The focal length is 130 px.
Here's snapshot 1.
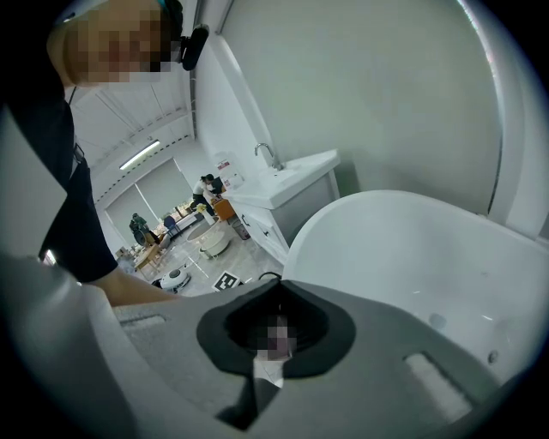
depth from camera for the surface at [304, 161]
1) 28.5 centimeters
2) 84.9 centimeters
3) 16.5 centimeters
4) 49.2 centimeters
2
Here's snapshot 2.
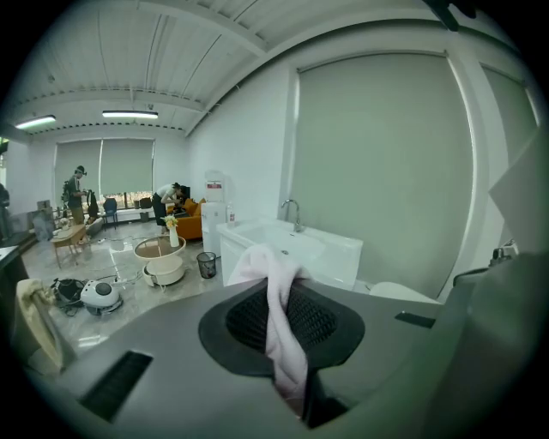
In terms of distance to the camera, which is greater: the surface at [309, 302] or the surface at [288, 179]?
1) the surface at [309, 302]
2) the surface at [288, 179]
2
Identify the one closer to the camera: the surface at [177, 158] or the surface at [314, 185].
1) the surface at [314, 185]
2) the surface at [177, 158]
1
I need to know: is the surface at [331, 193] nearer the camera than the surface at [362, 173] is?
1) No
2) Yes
1
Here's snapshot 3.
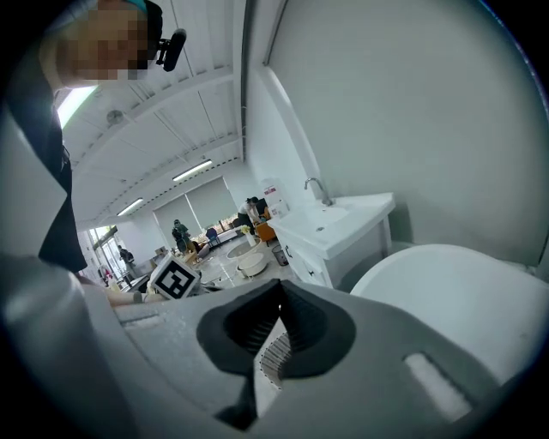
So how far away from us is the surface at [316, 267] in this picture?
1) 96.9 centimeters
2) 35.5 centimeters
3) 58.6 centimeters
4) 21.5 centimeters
3
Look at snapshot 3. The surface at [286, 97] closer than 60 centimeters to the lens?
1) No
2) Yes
1
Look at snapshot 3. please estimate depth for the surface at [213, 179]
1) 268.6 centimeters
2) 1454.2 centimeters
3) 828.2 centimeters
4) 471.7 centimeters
4
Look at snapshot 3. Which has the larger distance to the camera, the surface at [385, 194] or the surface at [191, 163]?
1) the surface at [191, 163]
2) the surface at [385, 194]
1
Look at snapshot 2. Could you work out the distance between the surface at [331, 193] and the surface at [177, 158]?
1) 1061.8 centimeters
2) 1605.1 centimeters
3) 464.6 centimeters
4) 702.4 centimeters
3
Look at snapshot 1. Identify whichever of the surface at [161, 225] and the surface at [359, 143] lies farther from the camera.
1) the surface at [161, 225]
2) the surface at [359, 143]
1
